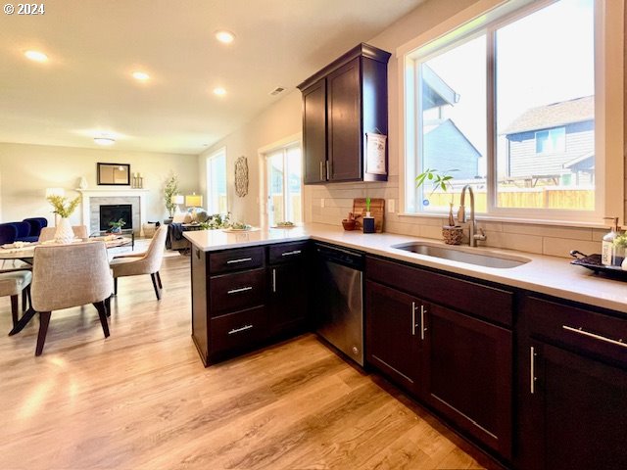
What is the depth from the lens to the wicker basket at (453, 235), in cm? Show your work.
Opposite edges: (441, 234), (463, 234)
Actual size across the view ≈ 14.2 cm
Size in pixels = 463 - 441 = 22 px
Focal length ≈ 320 px
Distance = focal length * actual size / size in pixels = 320 * 14.2 / 22 = 206.5 cm
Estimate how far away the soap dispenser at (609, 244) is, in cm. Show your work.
Opposite edges: (610, 216), (608, 266)
Actual size across the view ≈ 19.9 cm
Size in pixels = sqrt((610 - 608)^2 + (266 - 216)^2) = 50 px
Distance = focal length * actual size / size in pixels = 320 * 19.9 / 50 = 127.4 cm
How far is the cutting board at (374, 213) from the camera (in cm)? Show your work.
Opposite edges: (376, 197), (376, 233)
Actual size across the view ≈ 31.8 cm
Size in pixels = 233 - 197 = 36 px
Distance = focal length * actual size / size in pixels = 320 * 31.8 / 36 = 282.7 cm
